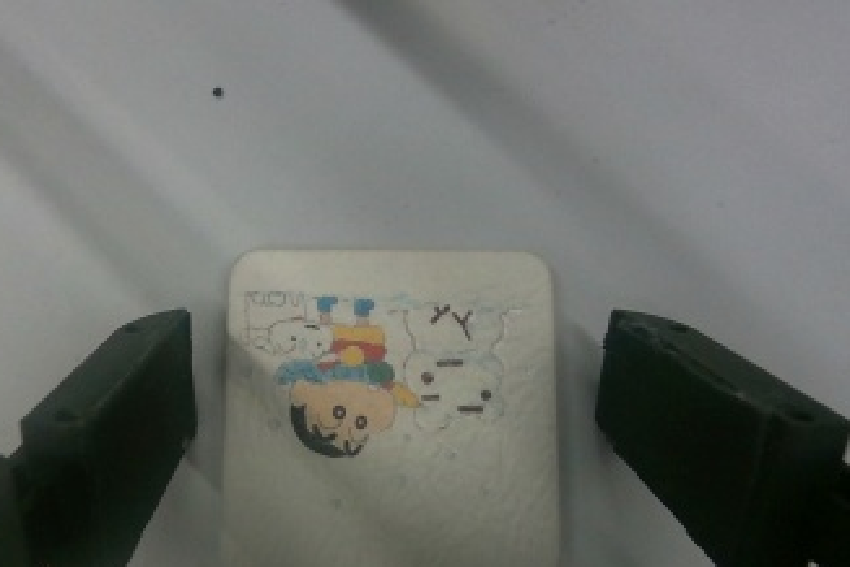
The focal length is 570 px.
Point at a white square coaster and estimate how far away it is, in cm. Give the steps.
Location: (388, 448)
Endpoints: (227, 418), (554, 418)
Size in the image = 554 − 227 = 327 px
Real size ≈ 5.8 cm
Depth = focal length × real size ÷ size in the image = 570 × 5.8 ÷ 327 = 10.1 cm
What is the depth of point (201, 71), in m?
0.11
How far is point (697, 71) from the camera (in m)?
0.11
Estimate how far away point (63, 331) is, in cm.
10.6
